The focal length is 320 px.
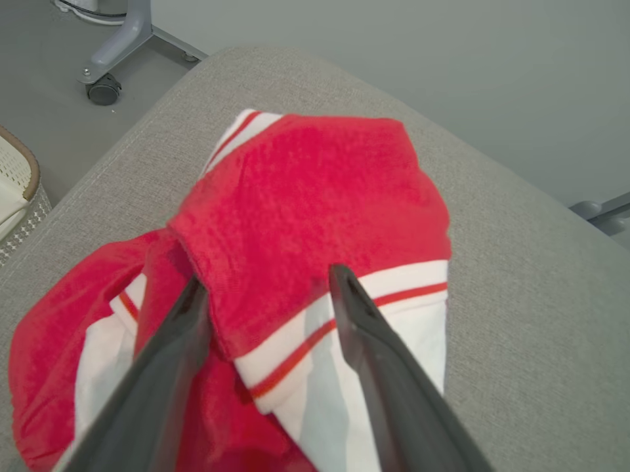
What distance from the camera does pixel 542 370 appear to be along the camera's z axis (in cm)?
26.2

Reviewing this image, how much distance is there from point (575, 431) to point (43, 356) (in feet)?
1.128

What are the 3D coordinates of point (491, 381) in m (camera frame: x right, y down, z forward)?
(0.123, 0.102, 0.240)

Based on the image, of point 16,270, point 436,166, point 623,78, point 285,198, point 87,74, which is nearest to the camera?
point 285,198

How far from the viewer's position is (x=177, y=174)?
220 millimetres

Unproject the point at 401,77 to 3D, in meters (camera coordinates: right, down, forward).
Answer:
(0.148, -0.272, 0.566)

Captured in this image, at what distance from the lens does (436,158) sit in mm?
336

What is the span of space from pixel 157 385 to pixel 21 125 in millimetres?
771

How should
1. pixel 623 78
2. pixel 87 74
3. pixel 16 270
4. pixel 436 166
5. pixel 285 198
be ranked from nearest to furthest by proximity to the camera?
1. pixel 285 198
2. pixel 16 270
3. pixel 436 166
4. pixel 623 78
5. pixel 87 74

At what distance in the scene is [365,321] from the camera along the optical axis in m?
0.085

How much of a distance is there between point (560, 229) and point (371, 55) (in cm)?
38.9

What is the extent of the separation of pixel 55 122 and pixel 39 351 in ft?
2.193

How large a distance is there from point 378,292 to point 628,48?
55.1cm

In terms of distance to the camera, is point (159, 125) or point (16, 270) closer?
point (16, 270)

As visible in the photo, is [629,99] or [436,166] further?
[629,99]

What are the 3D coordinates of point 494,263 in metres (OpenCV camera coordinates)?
(0.153, 0.024, 0.293)

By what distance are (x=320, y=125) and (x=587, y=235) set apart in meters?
0.396

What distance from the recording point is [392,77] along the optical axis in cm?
57.2

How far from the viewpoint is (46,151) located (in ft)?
1.803

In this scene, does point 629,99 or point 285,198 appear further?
point 629,99

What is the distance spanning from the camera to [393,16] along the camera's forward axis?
49.2cm

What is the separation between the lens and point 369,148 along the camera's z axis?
0.141 metres

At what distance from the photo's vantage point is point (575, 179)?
607 millimetres
